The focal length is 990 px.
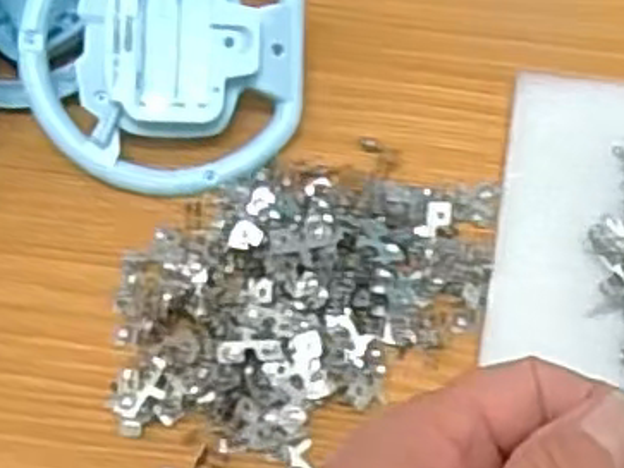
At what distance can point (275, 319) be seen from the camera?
331 millimetres

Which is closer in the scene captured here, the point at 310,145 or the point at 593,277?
the point at 593,277

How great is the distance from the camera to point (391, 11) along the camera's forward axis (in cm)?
40.5

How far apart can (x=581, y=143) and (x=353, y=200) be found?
0.09m

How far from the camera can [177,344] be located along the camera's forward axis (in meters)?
0.33

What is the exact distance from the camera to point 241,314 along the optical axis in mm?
334

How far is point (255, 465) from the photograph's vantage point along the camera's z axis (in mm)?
316

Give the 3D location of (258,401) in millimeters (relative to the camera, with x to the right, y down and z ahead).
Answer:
(-16, 53, 318)

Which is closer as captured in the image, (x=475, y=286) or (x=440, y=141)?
(x=475, y=286)

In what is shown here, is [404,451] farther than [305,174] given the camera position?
No

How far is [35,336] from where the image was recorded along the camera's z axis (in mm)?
347

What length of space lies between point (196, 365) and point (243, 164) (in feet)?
0.26

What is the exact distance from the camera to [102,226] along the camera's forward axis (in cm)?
36.8

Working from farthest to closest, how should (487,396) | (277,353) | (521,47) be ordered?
(521,47) > (277,353) > (487,396)

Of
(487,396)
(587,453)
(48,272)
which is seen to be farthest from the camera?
(48,272)

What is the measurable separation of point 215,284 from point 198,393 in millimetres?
38

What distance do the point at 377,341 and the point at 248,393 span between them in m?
0.05

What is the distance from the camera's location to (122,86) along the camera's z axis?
0.35m

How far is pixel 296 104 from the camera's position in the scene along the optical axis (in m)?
0.37

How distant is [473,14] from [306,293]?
0.15 metres

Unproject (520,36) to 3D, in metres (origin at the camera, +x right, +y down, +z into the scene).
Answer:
(0.086, -0.081, 0.400)

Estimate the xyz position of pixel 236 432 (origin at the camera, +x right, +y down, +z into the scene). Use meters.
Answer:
(-0.023, 0.062, 0.317)
